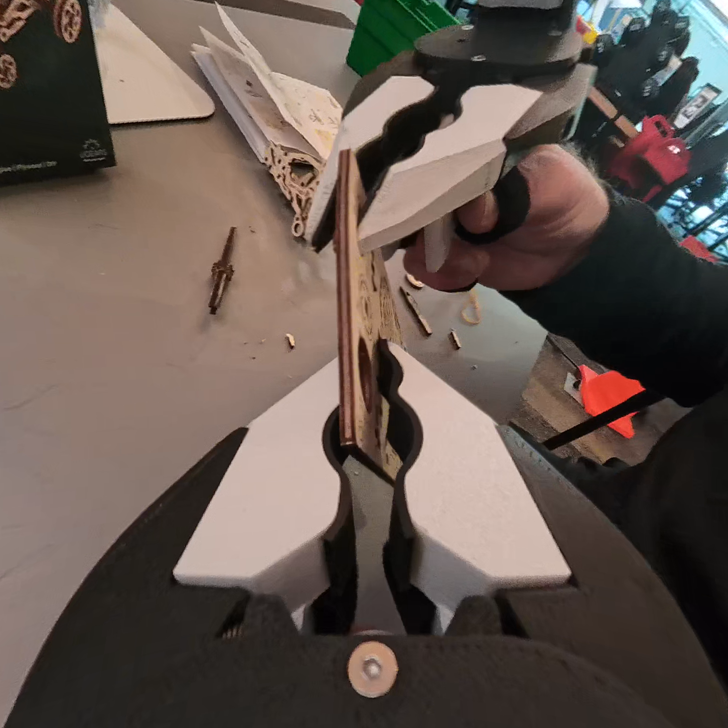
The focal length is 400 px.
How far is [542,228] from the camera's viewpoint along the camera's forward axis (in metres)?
0.227

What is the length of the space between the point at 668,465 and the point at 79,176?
43.8 centimetres

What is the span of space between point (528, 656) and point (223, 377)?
8.92 inches

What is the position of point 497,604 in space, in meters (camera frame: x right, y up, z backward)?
(0.020, -0.037, -0.058)

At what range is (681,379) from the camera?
1.090 ft

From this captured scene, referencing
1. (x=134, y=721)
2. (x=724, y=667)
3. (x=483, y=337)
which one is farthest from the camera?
(x=483, y=337)

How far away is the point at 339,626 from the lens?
0.195 m

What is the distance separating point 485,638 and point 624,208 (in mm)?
289

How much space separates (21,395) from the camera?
191mm

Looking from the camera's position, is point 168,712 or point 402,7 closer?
point 168,712

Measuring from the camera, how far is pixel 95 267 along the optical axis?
248mm

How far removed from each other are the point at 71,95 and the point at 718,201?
19.155 ft

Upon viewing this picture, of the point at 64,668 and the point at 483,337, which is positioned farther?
the point at 483,337

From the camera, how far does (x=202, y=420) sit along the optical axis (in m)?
0.224

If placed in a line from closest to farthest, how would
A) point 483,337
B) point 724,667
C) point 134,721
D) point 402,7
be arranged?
point 134,721, point 724,667, point 483,337, point 402,7

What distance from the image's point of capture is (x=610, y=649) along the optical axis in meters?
0.051

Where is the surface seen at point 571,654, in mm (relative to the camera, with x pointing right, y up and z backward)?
(28, -39, -50)

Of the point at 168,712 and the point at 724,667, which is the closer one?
the point at 168,712

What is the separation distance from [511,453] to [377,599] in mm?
171

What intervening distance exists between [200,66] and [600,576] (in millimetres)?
533

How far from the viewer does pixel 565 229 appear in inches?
9.17

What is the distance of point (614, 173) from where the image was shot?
2325 millimetres

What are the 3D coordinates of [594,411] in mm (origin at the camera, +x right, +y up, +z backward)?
(1035, -228, -1757)
